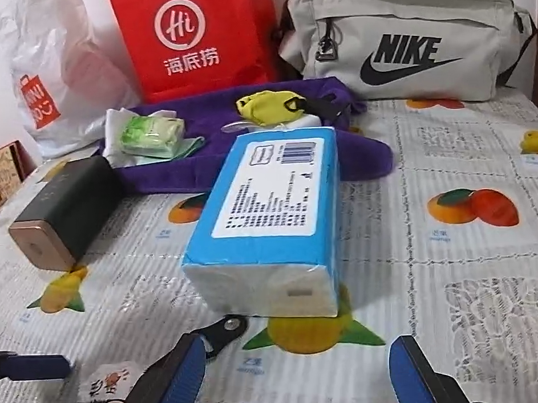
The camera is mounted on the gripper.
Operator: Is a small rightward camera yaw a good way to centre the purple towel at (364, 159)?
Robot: yes
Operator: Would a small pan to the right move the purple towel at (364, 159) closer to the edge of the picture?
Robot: no
